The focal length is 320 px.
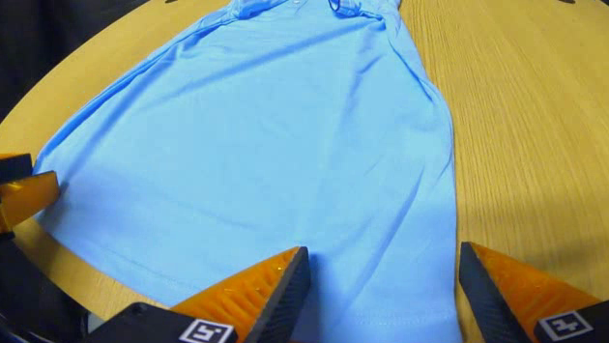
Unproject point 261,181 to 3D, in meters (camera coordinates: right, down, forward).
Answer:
(-0.030, 0.008, 0.212)

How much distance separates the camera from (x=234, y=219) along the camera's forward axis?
0.645ft

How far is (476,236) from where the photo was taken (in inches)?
5.94

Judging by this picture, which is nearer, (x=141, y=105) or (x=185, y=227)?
(x=185, y=227)

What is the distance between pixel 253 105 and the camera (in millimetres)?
266

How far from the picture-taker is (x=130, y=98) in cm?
31.4

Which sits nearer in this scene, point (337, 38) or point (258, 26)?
point (337, 38)

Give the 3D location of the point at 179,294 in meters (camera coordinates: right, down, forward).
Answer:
(-0.082, 0.088, 0.168)

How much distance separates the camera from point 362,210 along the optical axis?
0.596 feet

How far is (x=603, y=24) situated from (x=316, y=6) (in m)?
0.491

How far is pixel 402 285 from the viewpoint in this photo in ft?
0.483

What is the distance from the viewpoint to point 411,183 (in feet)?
0.602

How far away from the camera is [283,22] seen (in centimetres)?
37.0

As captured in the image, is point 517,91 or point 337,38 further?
point 337,38

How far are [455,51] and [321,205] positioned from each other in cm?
22.7

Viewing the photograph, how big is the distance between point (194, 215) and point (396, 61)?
234 mm

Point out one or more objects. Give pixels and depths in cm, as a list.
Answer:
- wooden table [592, 135]: 16.4 cm
- light blue polo shirt [282, 145]: 23.0 cm

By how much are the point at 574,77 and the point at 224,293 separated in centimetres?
35.1
